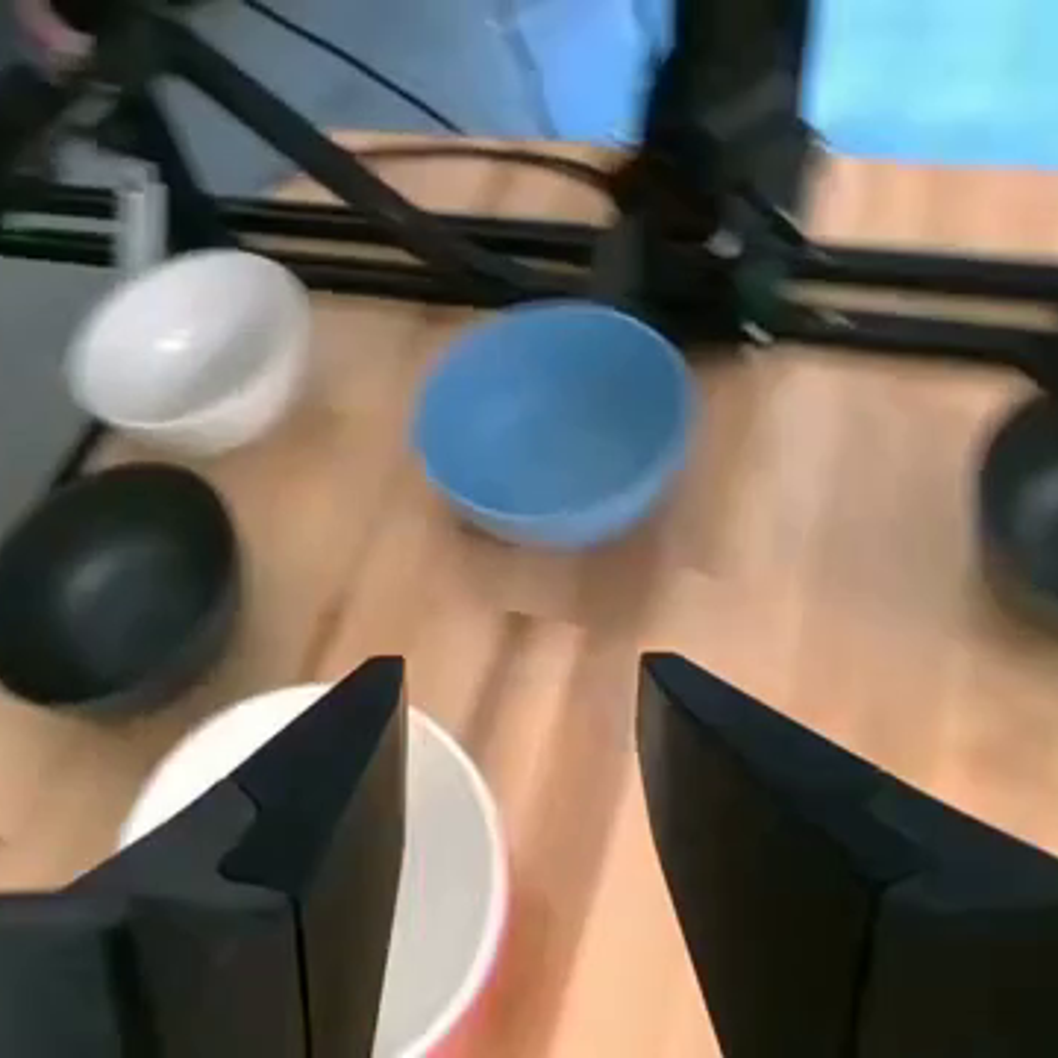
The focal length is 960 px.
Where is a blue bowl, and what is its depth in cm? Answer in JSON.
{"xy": [553, 415], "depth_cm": 57.9}
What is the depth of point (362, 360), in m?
0.674
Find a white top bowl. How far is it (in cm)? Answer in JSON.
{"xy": [186, 357], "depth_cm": 65.6}
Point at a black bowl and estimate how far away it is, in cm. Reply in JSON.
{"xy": [104, 618], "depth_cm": 55.3}
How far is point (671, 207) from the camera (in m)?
0.541
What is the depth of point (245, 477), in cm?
63.1
